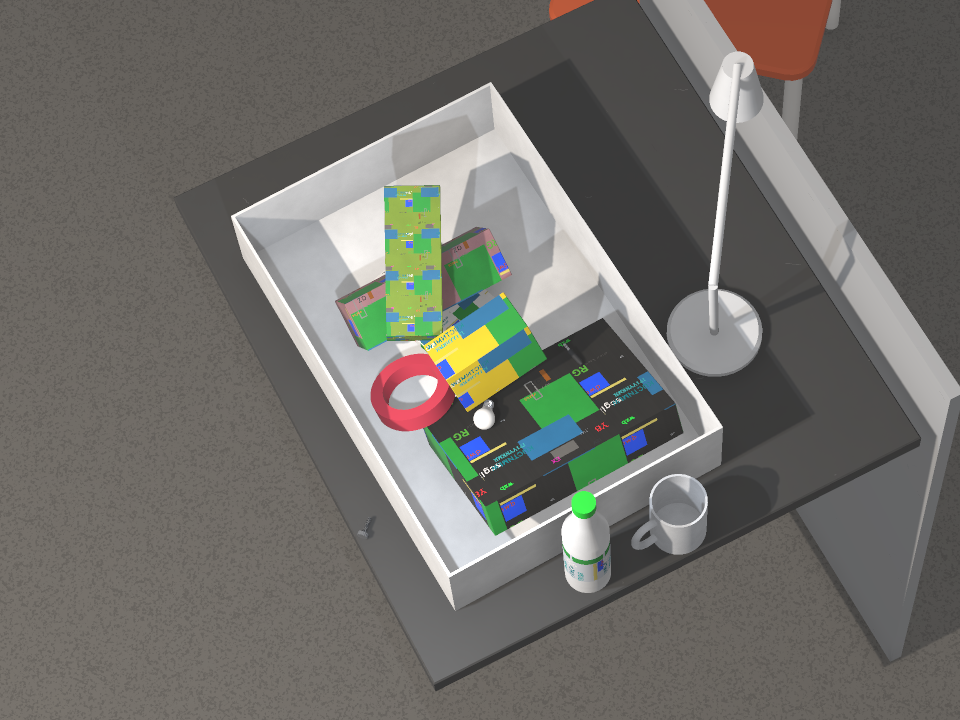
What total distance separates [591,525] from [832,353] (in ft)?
1.606

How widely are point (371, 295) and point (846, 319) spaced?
2.172ft

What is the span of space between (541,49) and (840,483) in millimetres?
773

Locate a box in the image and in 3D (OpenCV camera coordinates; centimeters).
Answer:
(556, 428), at (9.8, 8.8, 351.7)

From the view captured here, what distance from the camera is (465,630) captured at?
11.546ft

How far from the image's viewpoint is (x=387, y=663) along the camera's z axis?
4.451 meters

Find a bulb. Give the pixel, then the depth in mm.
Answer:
(485, 415), 3528 mm

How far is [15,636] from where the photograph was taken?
4509mm

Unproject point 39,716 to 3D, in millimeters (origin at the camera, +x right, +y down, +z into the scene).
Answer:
(-714, 578, 4447)

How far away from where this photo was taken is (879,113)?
15.883 feet

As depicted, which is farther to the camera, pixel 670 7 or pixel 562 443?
pixel 670 7

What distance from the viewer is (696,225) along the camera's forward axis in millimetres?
3754

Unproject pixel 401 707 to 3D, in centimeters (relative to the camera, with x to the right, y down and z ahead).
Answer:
(-12.6, 55.9, 441.7)

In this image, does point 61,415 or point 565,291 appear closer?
point 565,291

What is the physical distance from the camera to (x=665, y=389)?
11.963ft

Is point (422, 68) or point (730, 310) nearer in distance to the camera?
point (730, 310)

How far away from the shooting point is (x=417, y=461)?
362.2 centimetres

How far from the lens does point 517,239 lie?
375.7 centimetres

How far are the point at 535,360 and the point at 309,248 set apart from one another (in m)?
0.413
